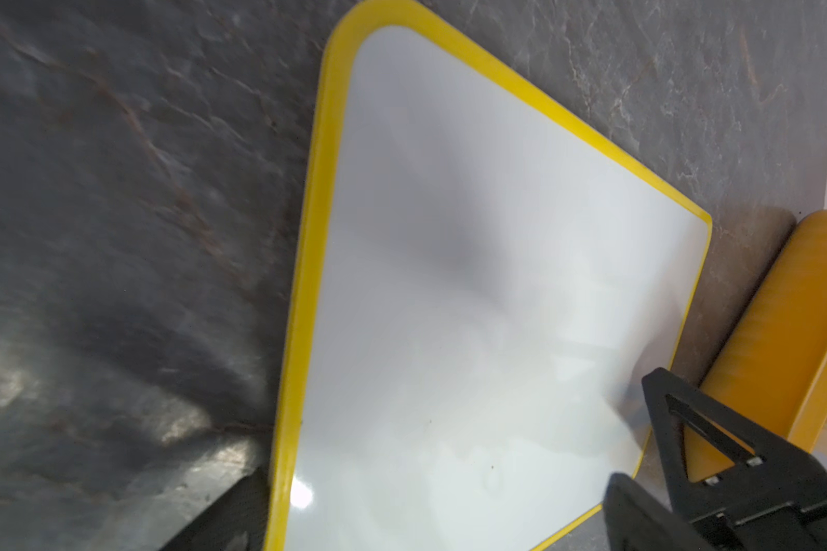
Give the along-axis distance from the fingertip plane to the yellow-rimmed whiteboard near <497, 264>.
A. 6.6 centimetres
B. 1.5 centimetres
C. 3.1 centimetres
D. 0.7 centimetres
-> A
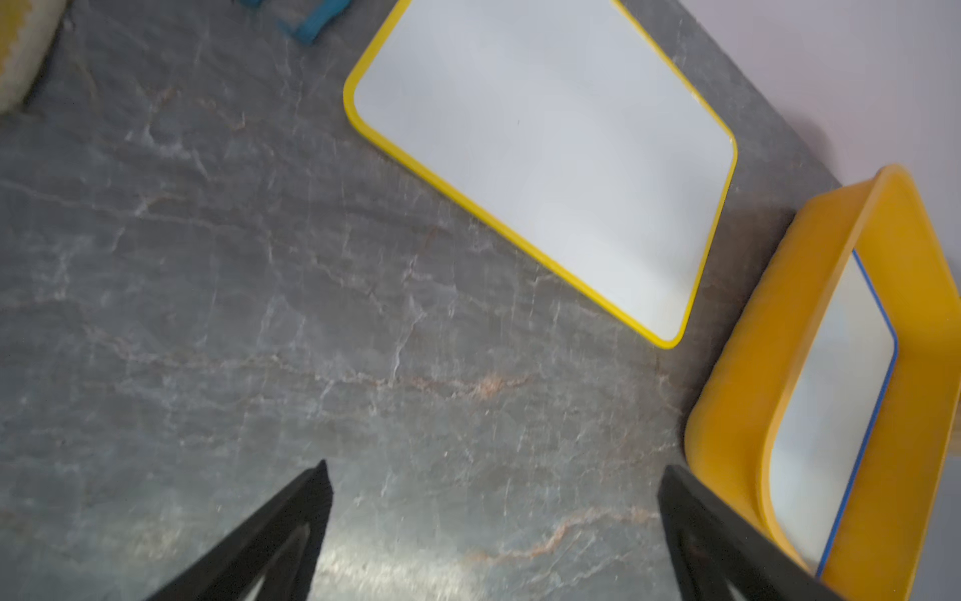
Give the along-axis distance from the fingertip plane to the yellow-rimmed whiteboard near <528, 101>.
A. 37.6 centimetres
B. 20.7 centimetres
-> B
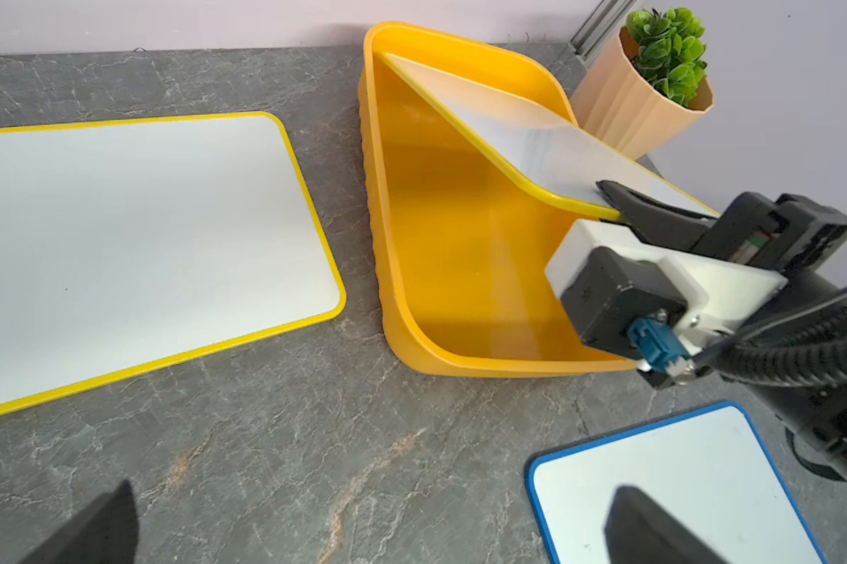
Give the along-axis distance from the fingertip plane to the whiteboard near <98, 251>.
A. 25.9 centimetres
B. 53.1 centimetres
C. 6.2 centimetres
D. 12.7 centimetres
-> A
